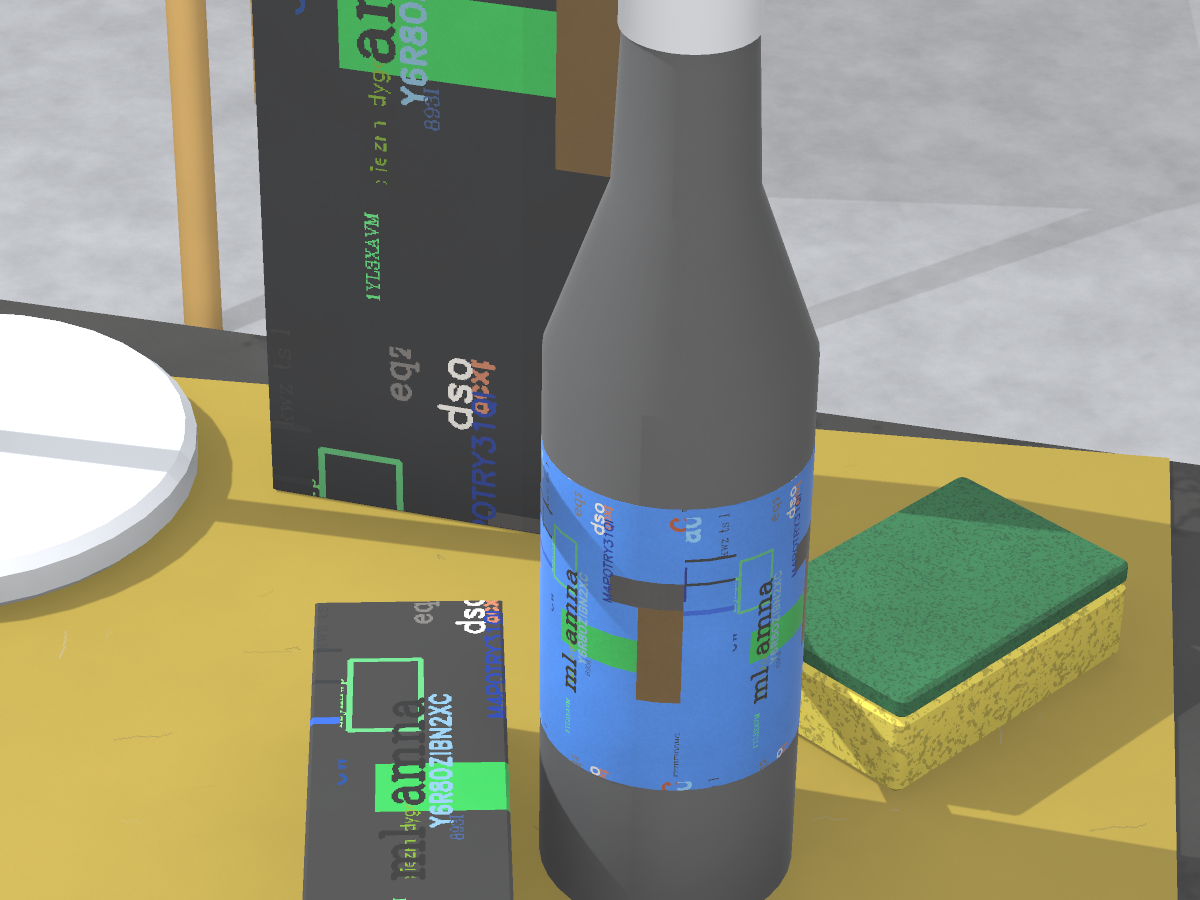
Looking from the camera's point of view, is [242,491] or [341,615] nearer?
[341,615]

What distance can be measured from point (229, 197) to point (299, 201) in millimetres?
1817

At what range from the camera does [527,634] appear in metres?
0.88

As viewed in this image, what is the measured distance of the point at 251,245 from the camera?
2616 mm

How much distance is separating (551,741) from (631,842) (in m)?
0.03

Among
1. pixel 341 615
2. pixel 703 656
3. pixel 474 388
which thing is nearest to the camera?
pixel 703 656

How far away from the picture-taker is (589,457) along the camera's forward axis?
2.365 feet

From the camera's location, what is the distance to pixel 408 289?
887 mm

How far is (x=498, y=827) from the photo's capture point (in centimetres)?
74.9

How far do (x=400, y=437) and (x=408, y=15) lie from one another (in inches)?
4.92

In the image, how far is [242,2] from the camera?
9.808 ft

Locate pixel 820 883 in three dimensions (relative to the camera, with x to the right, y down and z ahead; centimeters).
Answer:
(5.2, 10.2, 79.5)

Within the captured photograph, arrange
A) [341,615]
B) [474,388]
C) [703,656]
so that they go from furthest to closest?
[474,388], [341,615], [703,656]

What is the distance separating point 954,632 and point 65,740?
220 millimetres

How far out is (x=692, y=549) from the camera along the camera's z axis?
0.72 meters

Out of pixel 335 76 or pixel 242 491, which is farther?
pixel 242 491

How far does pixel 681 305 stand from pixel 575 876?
0.505ft

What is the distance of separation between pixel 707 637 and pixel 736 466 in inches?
1.71

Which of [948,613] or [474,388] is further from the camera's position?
[474,388]

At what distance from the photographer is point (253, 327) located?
2510mm

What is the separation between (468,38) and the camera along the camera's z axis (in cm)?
84.4

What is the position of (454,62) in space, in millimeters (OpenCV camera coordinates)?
(-36, -97, 849)

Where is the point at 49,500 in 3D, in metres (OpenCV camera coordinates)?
(-0.146, 0.013, 0.903)
